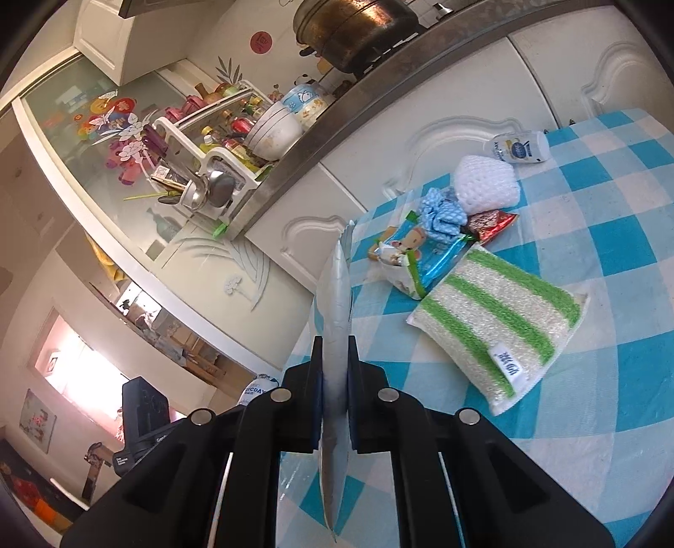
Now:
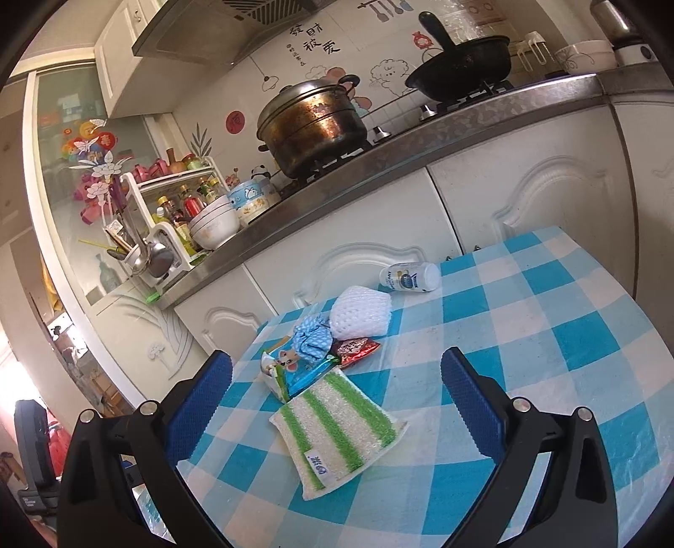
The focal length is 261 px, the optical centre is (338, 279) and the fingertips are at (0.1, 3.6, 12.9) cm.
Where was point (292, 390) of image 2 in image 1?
[424, 280]
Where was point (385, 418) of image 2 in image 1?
[563, 293]
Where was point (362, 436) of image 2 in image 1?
[546, 317]
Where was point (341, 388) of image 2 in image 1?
[495, 265]
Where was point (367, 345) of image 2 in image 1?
[503, 217]
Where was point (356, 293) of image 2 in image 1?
[477, 160]
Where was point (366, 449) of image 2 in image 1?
[555, 333]
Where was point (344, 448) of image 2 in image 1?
[530, 335]
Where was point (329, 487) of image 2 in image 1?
[519, 391]
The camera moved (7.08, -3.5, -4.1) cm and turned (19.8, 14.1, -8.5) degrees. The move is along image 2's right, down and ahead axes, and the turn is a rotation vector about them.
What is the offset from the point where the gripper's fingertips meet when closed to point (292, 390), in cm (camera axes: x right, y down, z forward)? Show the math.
Same point in image 1: (424, 280)
Lens distortion: too large to triangulate
Estimated depth ≈ 28.2 cm
Right of the camera ≈ -5.5 cm
Down from the camera ≈ 13.0 cm
Offset = (right, down, depth) - fingertips = (-5.5, 13.0, 28.2) - (0.1, 3.6, 12.9) = (-5.6, 9.4, 15.3) cm
Between the fingers? no
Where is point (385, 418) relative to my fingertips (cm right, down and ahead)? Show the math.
Same point in image 1: (563, 293)
Lens distortion: too large to triangulate
Estimated depth ≈ 18.0 cm
Right of the camera ≈ 3.6 cm
Down from the camera ≈ 10.9 cm
Offset = (right, down, depth) - fingertips = (3.6, 10.9, 18.0) - (0.1, 3.6, 12.9) = (3.5, 7.3, 5.1) cm
Between the fingers? no
